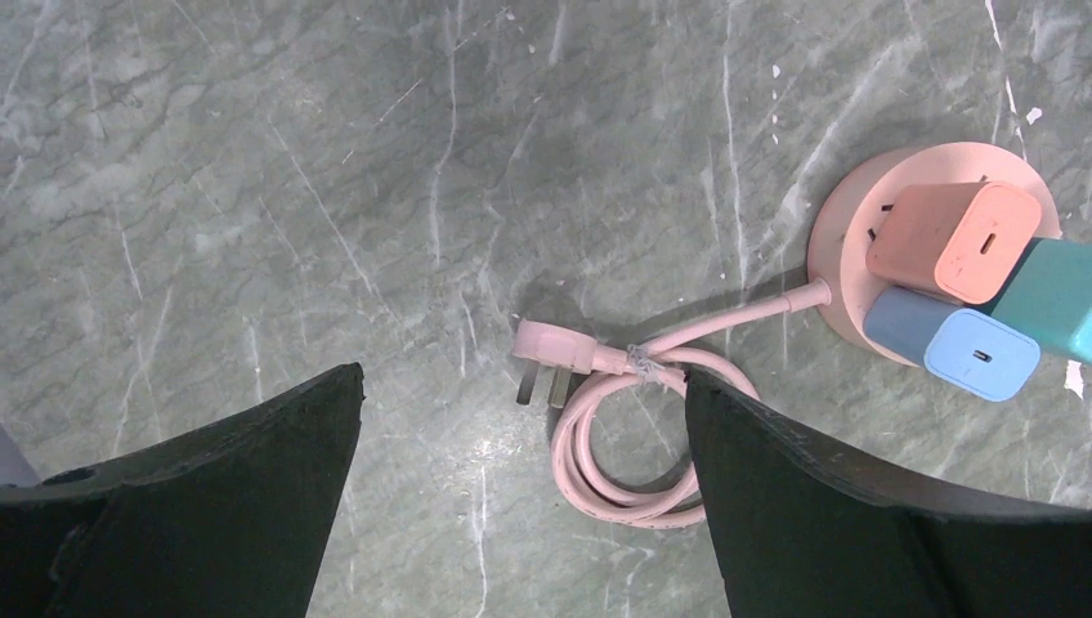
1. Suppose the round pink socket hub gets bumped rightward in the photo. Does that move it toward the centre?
no
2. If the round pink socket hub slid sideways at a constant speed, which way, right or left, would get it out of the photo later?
left
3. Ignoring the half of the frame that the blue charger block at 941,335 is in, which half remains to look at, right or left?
left
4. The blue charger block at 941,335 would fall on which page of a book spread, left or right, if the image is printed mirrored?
left
